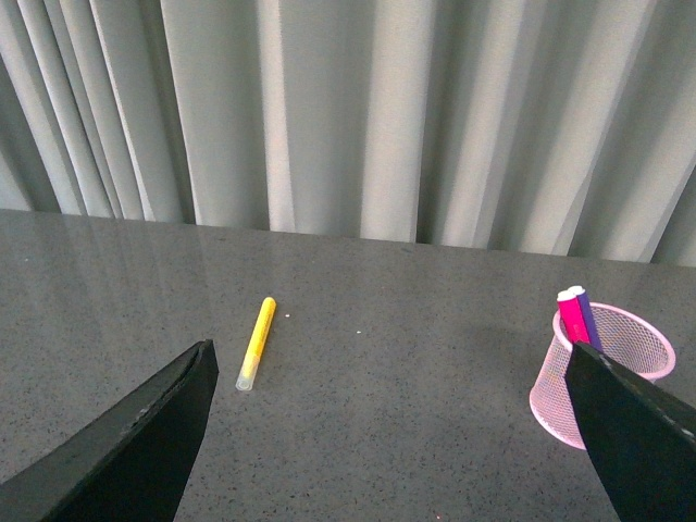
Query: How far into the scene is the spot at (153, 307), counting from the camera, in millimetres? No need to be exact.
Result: It's roughly 516 millimetres from the lens.
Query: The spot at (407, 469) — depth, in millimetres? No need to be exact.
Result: It's 349 millimetres away.
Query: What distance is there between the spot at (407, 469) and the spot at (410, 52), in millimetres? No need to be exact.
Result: That's roughly 457 millimetres.
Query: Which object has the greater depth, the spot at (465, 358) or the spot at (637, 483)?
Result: The spot at (465, 358) is more distant.
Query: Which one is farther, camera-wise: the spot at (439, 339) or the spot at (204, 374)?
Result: The spot at (439, 339) lies farther out.
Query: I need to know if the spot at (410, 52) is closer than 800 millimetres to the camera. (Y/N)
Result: Y
